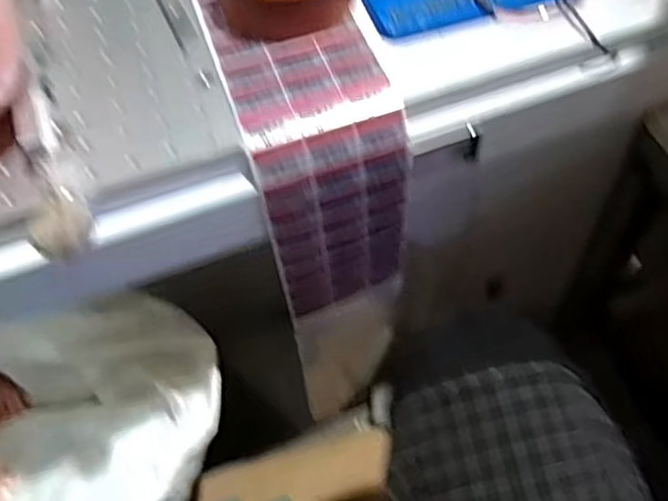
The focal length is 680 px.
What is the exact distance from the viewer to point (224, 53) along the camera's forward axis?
488 millimetres

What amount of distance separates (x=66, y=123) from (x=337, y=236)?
20.5 centimetres

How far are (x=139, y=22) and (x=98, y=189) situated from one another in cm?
14.7

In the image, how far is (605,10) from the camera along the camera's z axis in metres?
0.48

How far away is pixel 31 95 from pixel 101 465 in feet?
1.33

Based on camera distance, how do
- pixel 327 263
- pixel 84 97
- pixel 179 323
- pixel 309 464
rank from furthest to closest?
pixel 309 464 → pixel 179 323 → pixel 327 263 → pixel 84 97

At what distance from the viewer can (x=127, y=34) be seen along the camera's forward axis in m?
0.49

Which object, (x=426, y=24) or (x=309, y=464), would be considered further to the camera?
(x=309, y=464)

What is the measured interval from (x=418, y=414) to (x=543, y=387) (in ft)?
0.26

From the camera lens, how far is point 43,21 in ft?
1.64

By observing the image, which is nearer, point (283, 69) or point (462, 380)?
point (462, 380)

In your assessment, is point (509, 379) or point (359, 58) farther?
point (359, 58)

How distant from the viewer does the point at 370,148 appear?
46.3 centimetres

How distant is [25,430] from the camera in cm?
74.4

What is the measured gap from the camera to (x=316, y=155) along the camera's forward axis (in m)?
0.45

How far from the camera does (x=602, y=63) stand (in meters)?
0.48

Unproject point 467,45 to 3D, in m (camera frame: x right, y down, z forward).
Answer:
(0.097, -0.150, 0.477)

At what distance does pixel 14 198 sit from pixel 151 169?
8.2cm

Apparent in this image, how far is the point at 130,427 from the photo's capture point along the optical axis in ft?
2.31

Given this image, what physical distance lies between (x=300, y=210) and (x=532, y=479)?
0.748 ft

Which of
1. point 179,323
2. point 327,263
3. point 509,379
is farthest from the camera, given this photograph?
point 179,323

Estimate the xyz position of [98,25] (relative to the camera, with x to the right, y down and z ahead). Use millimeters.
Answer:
(-173, -167, 500)

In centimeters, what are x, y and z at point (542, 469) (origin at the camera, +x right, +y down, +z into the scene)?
(12.1, 12.5, 40.0)
